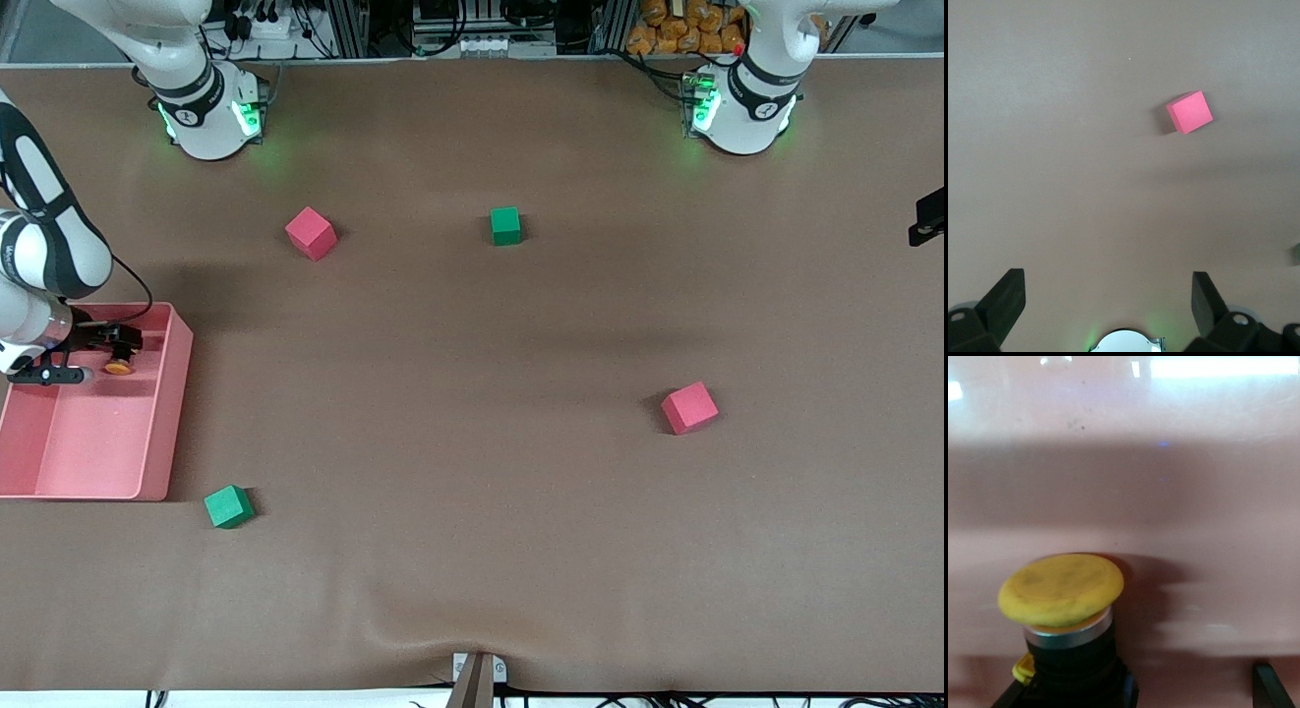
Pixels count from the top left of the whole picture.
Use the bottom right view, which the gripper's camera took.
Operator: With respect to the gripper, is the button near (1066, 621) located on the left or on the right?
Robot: Left
